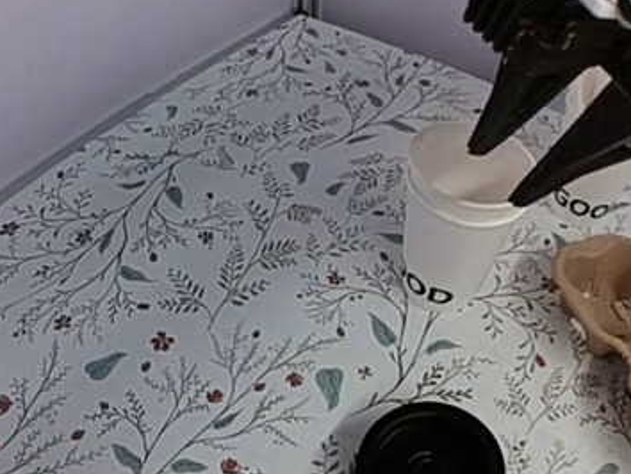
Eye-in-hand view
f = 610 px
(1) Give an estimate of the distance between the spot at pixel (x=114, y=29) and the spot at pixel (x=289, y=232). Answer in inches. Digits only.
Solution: 11.5
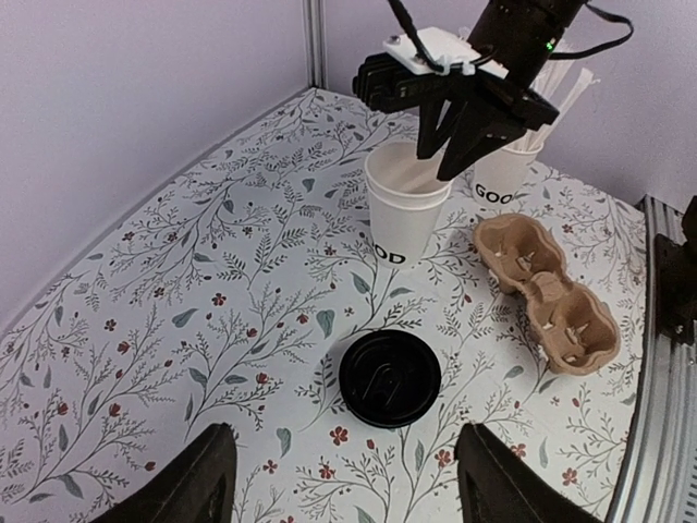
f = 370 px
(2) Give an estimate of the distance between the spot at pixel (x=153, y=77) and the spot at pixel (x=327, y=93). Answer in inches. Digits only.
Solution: 14.6
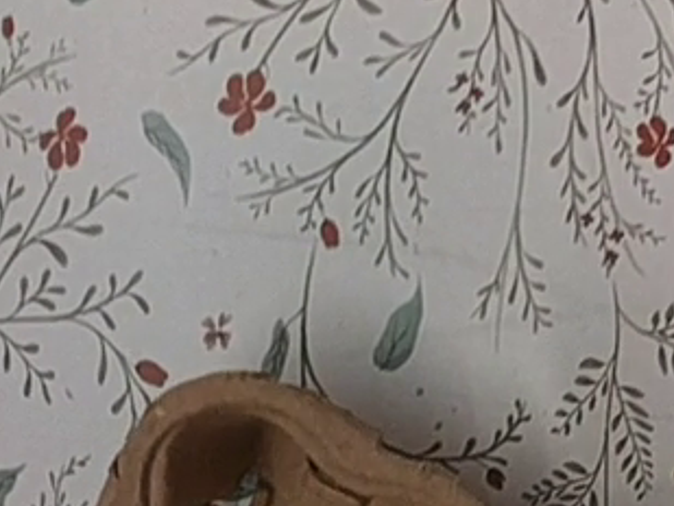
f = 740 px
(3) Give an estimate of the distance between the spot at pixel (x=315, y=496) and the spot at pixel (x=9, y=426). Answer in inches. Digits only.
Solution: 4.3
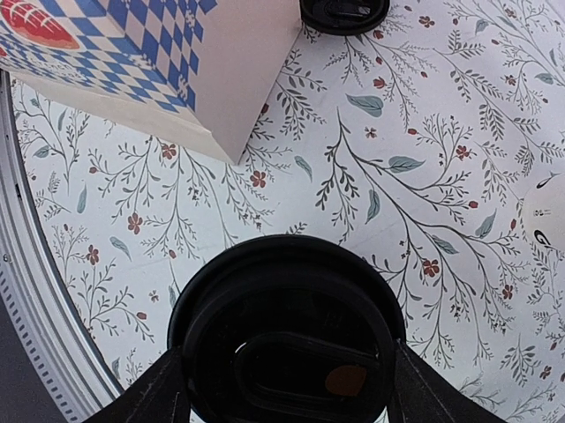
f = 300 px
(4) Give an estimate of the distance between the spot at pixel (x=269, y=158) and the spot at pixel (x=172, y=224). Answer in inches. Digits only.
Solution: 4.0
